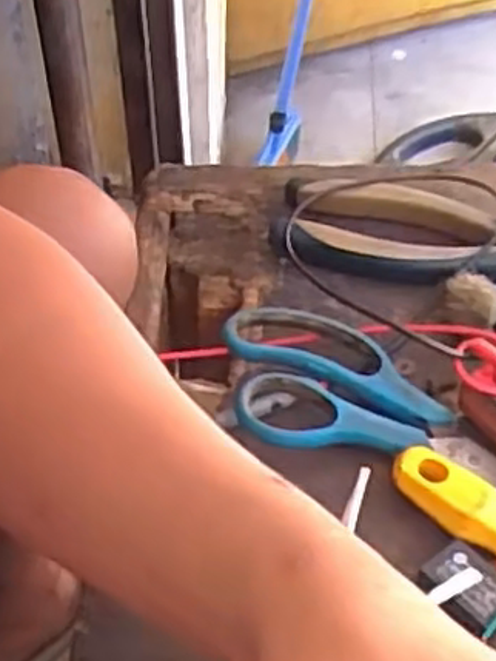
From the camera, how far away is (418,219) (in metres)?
0.545

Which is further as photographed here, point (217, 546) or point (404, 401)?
point (404, 401)

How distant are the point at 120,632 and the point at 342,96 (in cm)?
156.1

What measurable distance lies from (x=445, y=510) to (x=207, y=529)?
0.174 metres

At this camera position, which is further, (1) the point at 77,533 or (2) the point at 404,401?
(2) the point at 404,401

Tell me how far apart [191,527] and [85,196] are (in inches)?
11.85

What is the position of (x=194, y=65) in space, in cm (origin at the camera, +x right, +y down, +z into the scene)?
(-6.7, -32.4, 118.2)

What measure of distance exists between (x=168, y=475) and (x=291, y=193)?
0.324 metres

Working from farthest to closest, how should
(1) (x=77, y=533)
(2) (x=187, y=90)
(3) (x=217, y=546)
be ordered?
(2) (x=187, y=90), (1) (x=77, y=533), (3) (x=217, y=546)

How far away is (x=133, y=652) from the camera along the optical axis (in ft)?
1.286

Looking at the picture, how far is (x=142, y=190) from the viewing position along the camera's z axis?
591 mm

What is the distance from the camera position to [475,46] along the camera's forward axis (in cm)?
192.8

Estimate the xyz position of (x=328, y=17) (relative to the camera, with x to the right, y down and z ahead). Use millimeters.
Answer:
(144, -576, 1817)

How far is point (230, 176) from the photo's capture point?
0.595m

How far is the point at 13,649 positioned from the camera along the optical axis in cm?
81.7

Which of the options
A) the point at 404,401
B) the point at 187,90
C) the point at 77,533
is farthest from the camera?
the point at 187,90

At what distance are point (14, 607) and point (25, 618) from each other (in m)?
0.019

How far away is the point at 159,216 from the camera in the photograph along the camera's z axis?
584 mm

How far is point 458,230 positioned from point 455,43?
1491 millimetres

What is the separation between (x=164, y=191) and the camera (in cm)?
58.9

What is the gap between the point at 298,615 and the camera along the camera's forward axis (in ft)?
0.764

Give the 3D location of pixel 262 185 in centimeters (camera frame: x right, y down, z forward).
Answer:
(0.8, -8.7, 58.6)

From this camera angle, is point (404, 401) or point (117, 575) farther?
point (404, 401)
